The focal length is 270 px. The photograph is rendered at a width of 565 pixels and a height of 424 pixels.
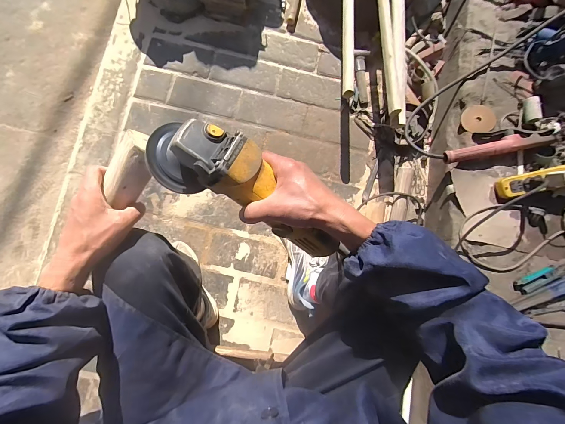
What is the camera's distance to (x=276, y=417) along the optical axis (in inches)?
11.45

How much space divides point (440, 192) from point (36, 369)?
0.990 meters

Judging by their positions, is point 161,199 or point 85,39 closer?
point 161,199

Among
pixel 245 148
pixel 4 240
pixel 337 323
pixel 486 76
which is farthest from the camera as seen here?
pixel 4 240

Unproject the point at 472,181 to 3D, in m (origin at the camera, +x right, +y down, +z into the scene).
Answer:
(0.556, -0.091, 0.792)

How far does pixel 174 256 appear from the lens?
407mm

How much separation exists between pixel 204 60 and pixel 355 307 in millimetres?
978

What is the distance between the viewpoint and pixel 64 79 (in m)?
1.131

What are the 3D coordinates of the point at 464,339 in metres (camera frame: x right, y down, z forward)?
(0.170, 0.119, 0.254)

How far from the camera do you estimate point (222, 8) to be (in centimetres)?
95.1

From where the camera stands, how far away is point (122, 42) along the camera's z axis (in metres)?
0.961

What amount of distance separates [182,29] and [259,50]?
0.949 ft

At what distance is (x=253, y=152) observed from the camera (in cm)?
31.9

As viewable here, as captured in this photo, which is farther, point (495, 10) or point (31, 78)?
point (31, 78)

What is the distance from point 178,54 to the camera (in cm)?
96.0

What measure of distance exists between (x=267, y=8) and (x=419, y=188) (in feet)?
2.912

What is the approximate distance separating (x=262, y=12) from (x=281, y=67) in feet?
0.797

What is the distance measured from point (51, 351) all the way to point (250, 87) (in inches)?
36.19

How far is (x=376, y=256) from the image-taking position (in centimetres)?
28.9

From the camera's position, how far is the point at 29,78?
1.122m

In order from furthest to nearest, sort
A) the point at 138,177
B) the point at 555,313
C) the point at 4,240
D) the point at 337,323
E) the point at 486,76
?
the point at 4,240 → the point at 486,76 → the point at 555,313 → the point at 337,323 → the point at 138,177

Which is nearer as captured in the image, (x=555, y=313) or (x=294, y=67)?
(x=555, y=313)

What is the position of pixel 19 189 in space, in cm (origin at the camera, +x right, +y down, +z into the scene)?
(-104.9, -9.1, 104.8)
